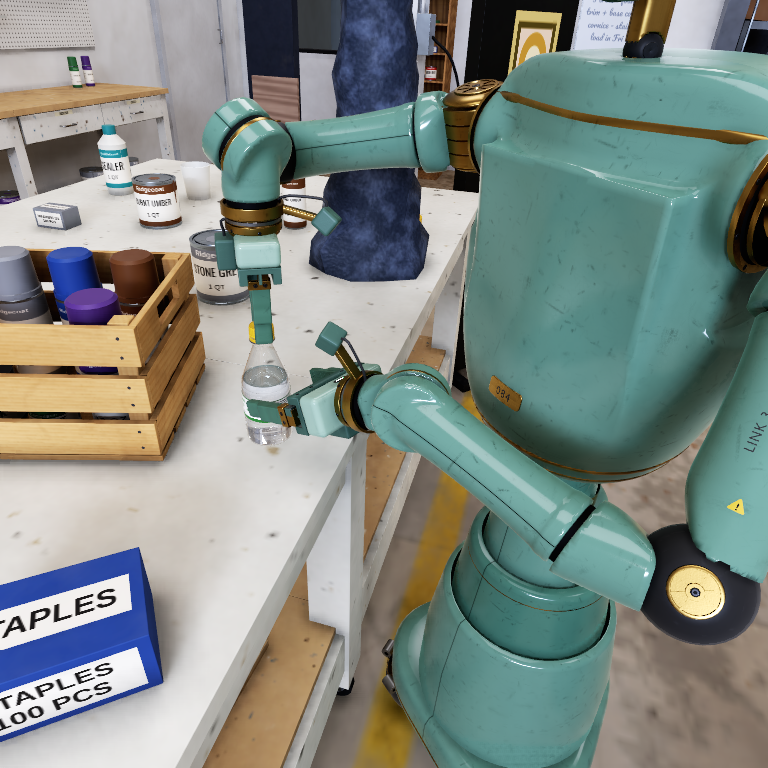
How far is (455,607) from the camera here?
39.49 inches

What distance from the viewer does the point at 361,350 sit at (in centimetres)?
102.0

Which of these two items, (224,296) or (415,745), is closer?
(224,296)

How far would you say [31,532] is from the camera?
0.638 meters

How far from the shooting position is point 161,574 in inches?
23.50

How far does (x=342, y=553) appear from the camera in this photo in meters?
1.070

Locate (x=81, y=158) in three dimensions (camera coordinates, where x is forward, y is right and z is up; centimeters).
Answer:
(456.0, -241.9, 180.3)

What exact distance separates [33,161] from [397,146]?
14.429 ft

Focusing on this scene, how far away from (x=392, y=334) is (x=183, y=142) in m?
5.584

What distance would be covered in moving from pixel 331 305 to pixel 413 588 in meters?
0.929

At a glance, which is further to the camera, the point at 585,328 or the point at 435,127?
the point at 435,127

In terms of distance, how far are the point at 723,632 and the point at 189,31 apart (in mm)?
6583

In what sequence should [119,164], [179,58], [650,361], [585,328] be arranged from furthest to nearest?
[179,58]
[119,164]
[585,328]
[650,361]

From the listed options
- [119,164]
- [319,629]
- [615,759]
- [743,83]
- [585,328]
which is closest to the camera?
[743,83]

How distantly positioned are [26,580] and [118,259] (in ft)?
1.435

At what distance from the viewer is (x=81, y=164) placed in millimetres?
4571

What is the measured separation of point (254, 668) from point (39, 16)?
4.721m

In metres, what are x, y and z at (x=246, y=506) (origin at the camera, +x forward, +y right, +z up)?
(0.685, -0.165, -0.147)

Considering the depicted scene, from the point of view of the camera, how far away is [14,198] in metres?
3.507

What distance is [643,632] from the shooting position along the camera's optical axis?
62.15 inches

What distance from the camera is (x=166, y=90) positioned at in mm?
4418

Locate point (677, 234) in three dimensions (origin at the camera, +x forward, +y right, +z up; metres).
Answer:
(0.521, 0.268, 0.137)

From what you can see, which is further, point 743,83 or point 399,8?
point 399,8
